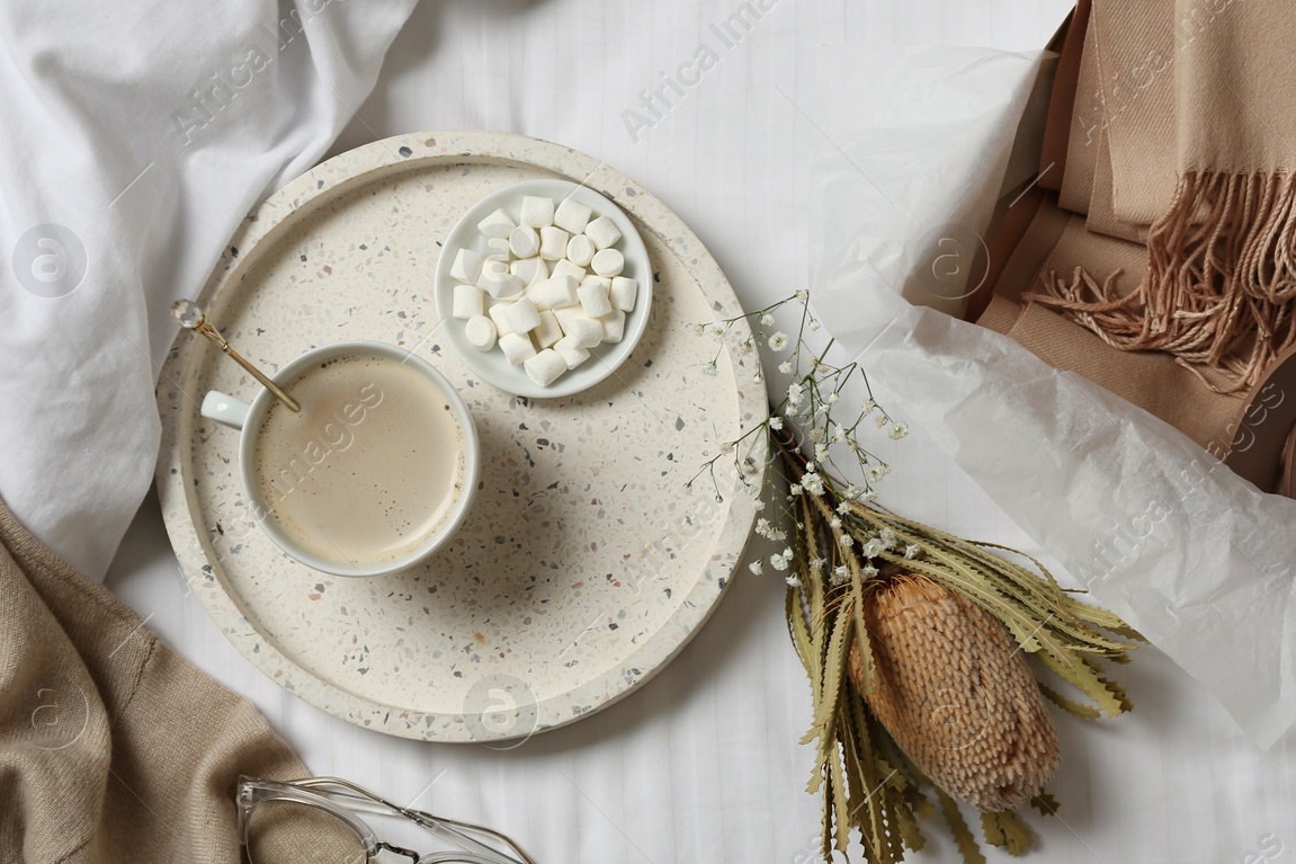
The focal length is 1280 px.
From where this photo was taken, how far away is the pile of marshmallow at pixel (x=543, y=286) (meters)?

Roughly 0.521 m.

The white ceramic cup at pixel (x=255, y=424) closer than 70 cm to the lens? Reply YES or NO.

YES

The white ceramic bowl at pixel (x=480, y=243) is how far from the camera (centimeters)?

Around 53.3 cm.

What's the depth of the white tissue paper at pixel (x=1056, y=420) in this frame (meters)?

0.475 m.

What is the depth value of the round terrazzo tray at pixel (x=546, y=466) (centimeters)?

Around 53.9 cm.

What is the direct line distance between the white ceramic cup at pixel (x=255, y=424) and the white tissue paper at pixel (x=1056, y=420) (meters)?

About 0.302 m, straight-line.

